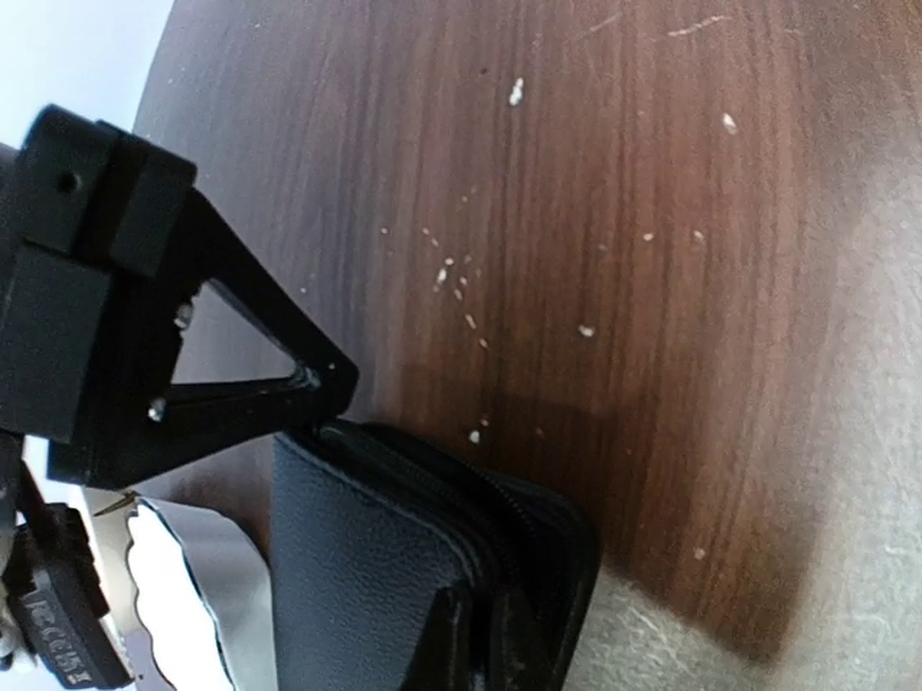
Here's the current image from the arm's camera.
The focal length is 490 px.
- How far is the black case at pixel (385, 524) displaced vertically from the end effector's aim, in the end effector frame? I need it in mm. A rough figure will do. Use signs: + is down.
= -6
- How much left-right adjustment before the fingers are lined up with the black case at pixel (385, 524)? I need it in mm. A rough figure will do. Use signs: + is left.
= 22
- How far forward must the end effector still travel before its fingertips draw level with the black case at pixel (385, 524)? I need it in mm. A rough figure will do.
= 20
